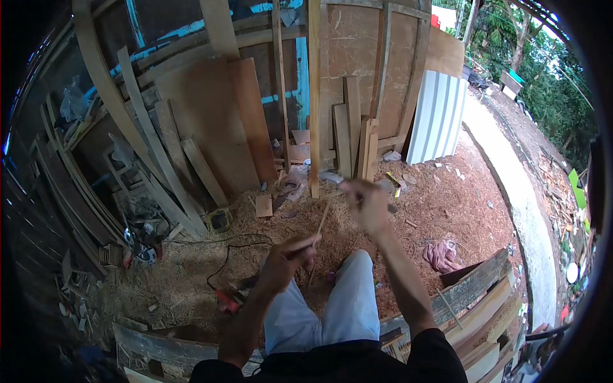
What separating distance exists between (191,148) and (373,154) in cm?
104.9

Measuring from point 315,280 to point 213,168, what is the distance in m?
0.891

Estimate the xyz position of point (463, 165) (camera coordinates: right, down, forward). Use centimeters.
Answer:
(167.2, -20.4, 155.6)

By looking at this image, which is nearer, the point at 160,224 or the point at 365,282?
the point at 365,282

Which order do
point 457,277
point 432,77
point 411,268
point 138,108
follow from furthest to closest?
1. point 432,77
2. point 457,277
3. point 138,108
4. point 411,268

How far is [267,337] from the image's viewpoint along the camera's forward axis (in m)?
0.428

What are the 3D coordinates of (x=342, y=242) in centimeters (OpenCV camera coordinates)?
(23.5, 36.1, 116.9)

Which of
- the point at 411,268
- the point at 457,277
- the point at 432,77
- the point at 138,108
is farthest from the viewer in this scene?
the point at 432,77

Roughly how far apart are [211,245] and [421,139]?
1.742 meters

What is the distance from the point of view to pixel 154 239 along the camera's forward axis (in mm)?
1056

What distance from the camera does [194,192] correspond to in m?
1.091

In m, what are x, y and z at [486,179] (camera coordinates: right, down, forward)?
(2.021, -0.052, 1.464)

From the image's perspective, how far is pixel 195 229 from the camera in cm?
110.4

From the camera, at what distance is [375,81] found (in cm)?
100.0

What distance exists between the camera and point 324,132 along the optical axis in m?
1.181

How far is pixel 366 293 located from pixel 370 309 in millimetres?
57

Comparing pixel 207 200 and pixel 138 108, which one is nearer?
pixel 138 108

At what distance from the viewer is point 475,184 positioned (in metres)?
1.426

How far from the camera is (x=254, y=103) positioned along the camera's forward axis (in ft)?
2.932

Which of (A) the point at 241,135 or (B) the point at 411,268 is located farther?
(A) the point at 241,135

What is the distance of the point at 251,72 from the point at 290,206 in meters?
0.838

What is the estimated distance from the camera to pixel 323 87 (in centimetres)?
97.7

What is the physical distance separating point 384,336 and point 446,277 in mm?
763
